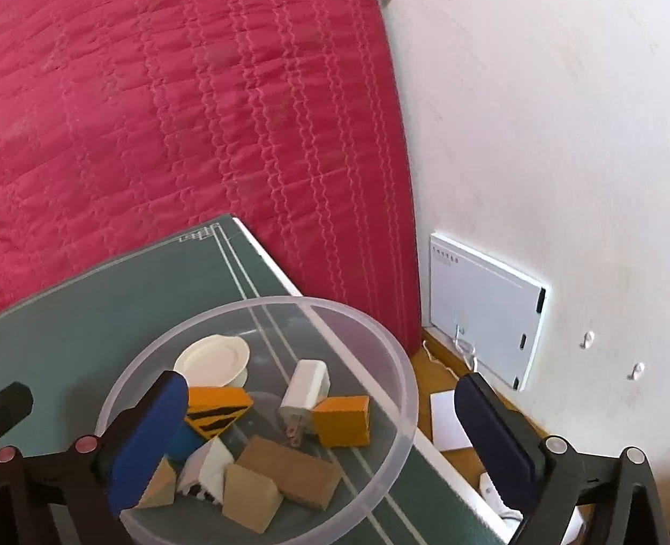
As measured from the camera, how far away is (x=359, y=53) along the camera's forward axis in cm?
69.8

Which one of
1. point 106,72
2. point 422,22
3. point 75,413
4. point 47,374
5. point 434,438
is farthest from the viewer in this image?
point 434,438

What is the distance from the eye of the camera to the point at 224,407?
19.0 cm

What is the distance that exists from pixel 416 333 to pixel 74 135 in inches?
46.02

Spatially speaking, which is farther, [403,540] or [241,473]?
[241,473]

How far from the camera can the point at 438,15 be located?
56.4cm

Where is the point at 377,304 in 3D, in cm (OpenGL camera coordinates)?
(12.8, -9.8, -99.3)

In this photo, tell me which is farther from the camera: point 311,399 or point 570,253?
point 570,253

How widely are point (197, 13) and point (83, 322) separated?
25.62 inches

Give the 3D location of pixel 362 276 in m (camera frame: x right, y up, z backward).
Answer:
(0.078, -0.011, -0.926)

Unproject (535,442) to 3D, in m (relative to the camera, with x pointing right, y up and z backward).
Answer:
(0.052, -0.043, -0.066)

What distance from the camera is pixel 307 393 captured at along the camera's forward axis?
0.638 ft

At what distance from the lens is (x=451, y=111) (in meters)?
0.684

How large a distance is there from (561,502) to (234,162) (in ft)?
2.432

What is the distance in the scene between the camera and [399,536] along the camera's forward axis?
13.0 cm

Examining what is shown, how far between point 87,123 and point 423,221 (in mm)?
908

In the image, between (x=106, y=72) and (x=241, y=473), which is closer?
(x=241, y=473)

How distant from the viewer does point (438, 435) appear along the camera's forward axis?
2.818ft

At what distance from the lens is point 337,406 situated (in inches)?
6.91

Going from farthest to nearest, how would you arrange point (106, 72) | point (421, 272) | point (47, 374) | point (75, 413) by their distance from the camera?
point (421, 272), point (106, 72), point (47, 374), point (75, 413)

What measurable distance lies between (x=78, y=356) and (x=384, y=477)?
1.225ft

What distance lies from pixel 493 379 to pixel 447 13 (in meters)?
0.960

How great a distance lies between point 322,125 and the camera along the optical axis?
0.729m
